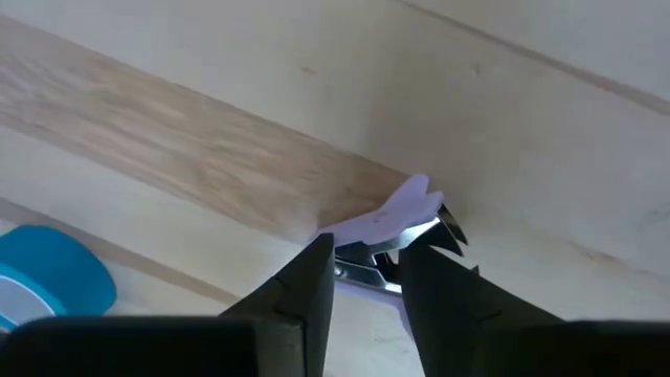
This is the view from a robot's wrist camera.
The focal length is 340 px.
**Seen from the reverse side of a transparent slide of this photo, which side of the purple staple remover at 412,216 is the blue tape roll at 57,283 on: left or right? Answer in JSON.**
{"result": "right"}

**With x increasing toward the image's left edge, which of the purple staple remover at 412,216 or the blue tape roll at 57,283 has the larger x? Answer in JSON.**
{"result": "the blue tape roll"}

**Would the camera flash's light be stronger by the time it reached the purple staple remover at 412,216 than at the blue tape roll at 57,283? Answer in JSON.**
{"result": "yes"}

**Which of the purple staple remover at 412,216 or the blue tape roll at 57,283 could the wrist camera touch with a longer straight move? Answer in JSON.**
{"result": "the blue tape roll"}

